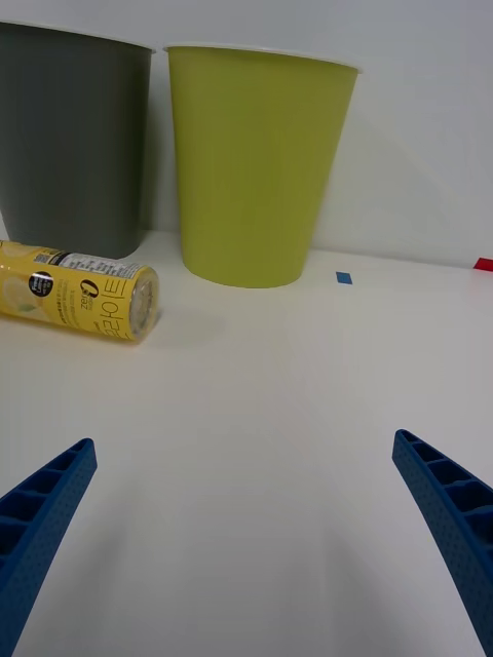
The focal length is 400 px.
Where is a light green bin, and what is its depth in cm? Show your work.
Location: (256, 154)
Edges: (228, 285), (264, 51)
Size in pixels = sqrt((264 - 228)**2 + (285 - 51)**2) = 237 px
Actual size ~ 22.7 cm
Distance from the camera = focal length * actual size / size in pixels = 400 * 22.7 / 237 = 38.3 cm
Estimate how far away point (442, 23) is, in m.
0.465
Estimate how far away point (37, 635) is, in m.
0.159
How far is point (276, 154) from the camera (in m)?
0.387
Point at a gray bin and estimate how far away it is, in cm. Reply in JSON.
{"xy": [72, 130], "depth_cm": 39.6}
